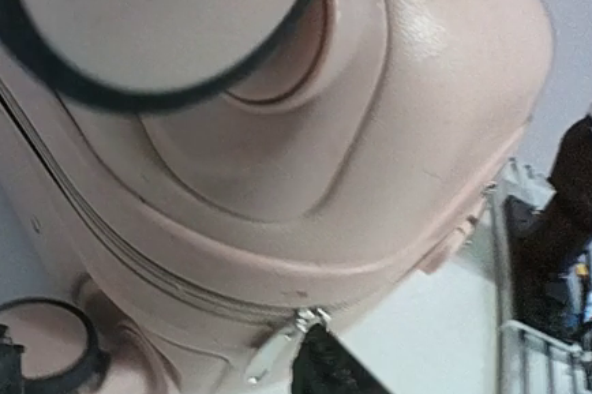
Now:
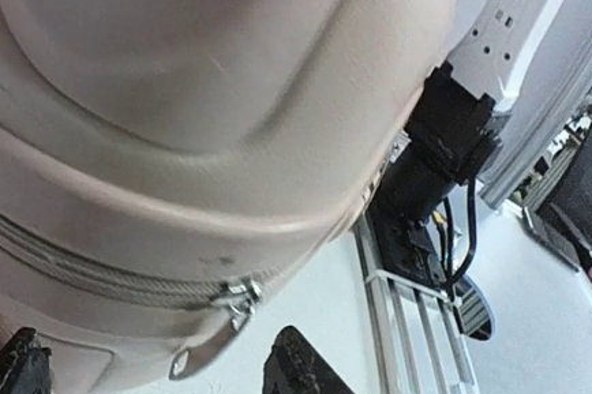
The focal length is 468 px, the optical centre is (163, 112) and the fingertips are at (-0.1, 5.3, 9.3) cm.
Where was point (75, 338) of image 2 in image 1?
[198, 347]
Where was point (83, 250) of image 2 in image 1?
[202, 283]
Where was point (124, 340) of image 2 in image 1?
[232, 348]
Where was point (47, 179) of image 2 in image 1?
[175, 236]
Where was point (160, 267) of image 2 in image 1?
[255, 296]
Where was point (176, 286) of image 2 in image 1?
[267, 310]
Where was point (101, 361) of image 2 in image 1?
[218, 367]
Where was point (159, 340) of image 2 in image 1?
[256, 349]
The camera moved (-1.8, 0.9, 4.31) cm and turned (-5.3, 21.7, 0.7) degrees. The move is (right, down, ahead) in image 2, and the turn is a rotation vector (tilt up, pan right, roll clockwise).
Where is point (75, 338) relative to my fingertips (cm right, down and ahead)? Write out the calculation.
In image 1: (198, 347)
Lens distortion: too large to triangulate
Estimated depth ≈ 10.9 cm
Right of the camera ≈ -2.3 cm
Down from the camera ≈ 5.8 cm
From the fingertips = (right, down, depth) − fingertips = (-2.3, 5.8, 10.9) − (-0.1, 5.3, 9.3) = (-2.2, 0.5, 1.6) cm
If I closed now, would that point be between the fingertips? maybe
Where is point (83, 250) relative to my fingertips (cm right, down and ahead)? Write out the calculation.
In image 1: (202, 283)
Lens distortion: too large to triangulate
Estimated depth ≈ 9.2 cm
Right of the camera = (x − centre x) × depth ÷ focal length = (83 − 163) × 9.2 ÷ 468 = -1.6 cm
Down from the camera = (y − centre y) × depth ÷ focal length = (250 − 112) × 9.2 ÷ 468 = 2.7 cm
From the fingertips = (right, down, depth) − fingertips = (-1.6, 2.7, 9.2) − (-0.1, 5.3, 9.3) = (-1.5, -2.6, -0.1) cm
If I closed now, would that point be between the fingertips? no
